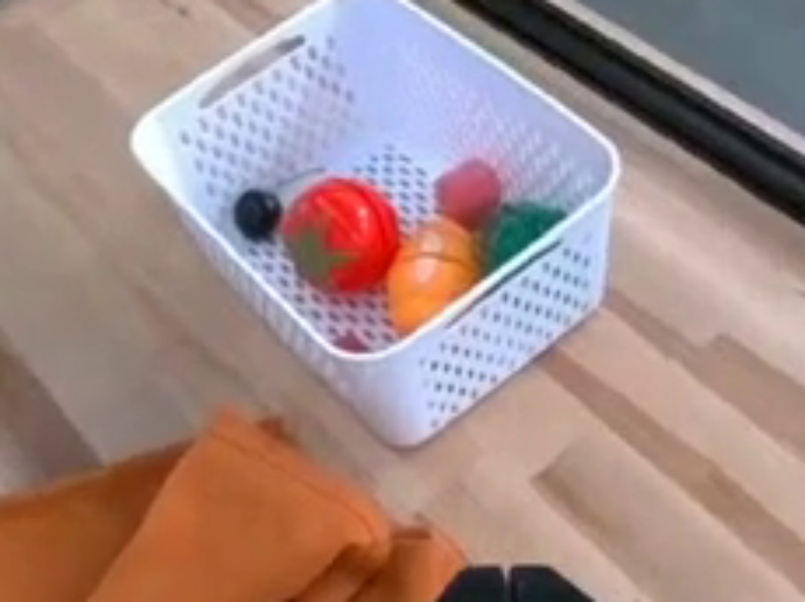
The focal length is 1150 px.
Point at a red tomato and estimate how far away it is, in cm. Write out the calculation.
Location: (337, 229)
Endpoints: (281, 236), (397, 236)
Apparent span = 397 − 281 = 116 px
Real span ≈ 5.5 cm
Distance from the camera = focal length × real span / apparent span = 1150 × 5.5 / 116 = 54.5 cm
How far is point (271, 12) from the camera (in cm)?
69.0
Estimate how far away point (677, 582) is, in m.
0.451
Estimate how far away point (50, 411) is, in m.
0.551
